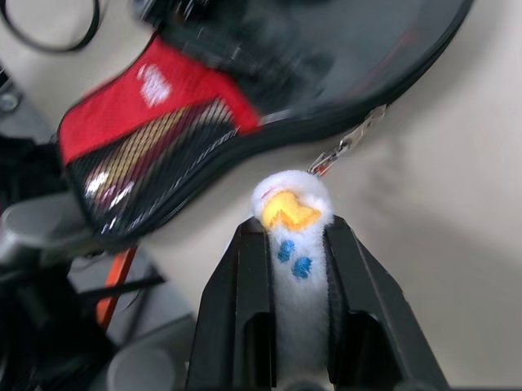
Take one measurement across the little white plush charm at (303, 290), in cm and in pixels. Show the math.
Real size ≈ 5.3 cm
Edges: (286, 170), (316, 372)
Size in the image = √((316 - 286)² + (372 - 170)²) = 204 px
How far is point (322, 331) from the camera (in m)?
0.067
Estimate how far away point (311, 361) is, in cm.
6.6
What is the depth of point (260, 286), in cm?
6.2
